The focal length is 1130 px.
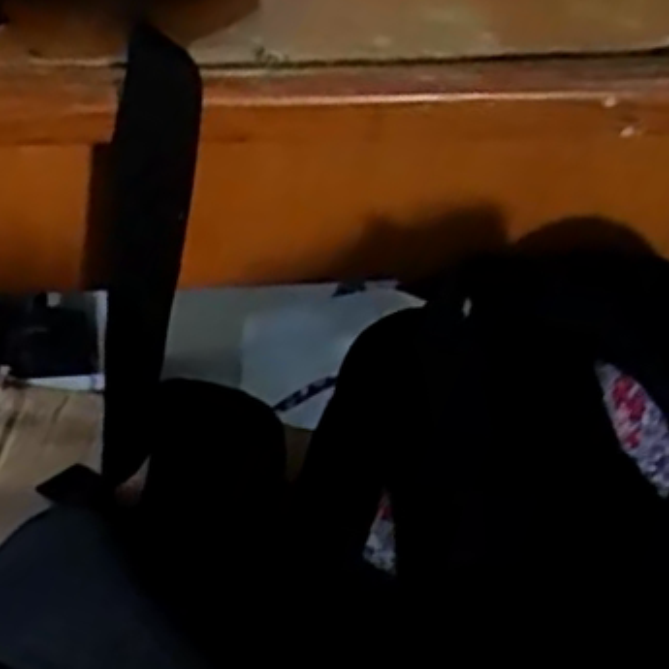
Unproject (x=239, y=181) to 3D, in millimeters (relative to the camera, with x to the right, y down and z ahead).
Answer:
(-40, -63, 474)

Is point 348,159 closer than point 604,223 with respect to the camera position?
Yes

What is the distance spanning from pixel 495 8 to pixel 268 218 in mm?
124

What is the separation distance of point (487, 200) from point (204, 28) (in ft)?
0.491

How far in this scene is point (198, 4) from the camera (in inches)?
18.29

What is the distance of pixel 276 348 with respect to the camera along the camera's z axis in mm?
1105

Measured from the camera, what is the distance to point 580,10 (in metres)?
0.499

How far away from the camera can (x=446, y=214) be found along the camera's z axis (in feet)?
1.723

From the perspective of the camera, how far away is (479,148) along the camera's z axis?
48.4 centimetres

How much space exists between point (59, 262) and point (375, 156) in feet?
0.480

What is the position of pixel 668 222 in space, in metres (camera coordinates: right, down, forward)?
(0.149, -0.049, 0.539)

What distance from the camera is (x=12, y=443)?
67.1 centimetres

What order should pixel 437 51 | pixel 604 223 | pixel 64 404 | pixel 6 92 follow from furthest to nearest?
pixel 64 404 → pixel 604 223 → pixel 437 51 → pixel 6 92

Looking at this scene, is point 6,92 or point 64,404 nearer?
point 6,92

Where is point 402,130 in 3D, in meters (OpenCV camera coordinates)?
(0.026, -0.081, 0.473)

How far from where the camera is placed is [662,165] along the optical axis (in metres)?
0.511

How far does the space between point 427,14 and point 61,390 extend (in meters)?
0.342

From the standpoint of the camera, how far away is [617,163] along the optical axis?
0.508 meters

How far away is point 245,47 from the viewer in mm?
454

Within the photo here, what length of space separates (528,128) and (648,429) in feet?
0.435

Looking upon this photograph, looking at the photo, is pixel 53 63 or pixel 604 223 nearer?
pixel 53 63

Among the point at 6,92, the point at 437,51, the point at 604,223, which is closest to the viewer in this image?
the point at 6,92

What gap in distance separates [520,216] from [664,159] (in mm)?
65
